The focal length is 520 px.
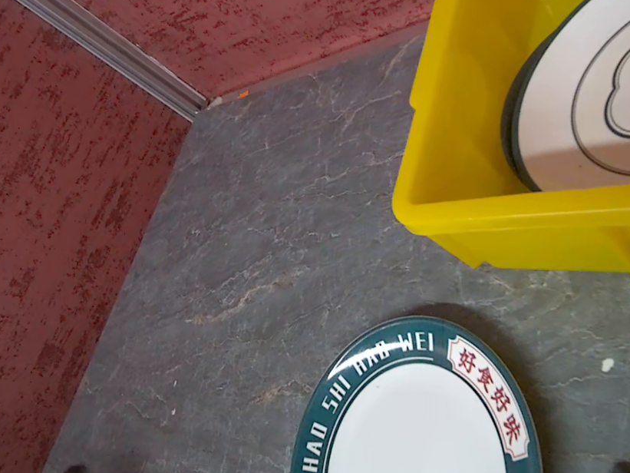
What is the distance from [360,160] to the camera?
49.7 centimetres

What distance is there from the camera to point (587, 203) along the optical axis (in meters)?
0.21

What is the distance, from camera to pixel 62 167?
0.77 meters

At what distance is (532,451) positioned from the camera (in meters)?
0.27

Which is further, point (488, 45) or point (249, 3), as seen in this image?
point (249, 3)

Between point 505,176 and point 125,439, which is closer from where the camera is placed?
point 505,176

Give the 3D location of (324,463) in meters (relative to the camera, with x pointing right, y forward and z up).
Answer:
(0.008, 0.373, -0.148)

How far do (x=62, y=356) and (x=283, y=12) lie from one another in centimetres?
54.9

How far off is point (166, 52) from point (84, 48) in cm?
12.3

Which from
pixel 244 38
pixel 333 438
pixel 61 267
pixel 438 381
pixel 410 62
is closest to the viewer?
pixel 438 381

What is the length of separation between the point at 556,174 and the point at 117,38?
27.61 inches

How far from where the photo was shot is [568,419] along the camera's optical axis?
0.915 ft

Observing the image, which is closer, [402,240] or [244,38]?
[402,240]

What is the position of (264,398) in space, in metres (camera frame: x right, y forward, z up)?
(-0.043, 0.459, -0.129)

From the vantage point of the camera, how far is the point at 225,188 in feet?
2.19

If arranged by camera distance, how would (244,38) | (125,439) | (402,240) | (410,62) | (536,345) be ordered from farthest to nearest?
(244,38) → (125,439) → (410,62) → (402,240) → (536,345)

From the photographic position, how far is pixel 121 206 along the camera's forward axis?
0.83 m

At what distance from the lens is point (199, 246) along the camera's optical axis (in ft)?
2.17

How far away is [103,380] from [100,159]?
0.31 meters

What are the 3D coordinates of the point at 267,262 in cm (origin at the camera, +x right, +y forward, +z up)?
(-4.8, 53.8, -2.4)

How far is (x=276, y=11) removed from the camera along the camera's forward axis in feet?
2.01

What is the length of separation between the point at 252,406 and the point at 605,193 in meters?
0.35

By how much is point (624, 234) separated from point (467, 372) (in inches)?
5.02
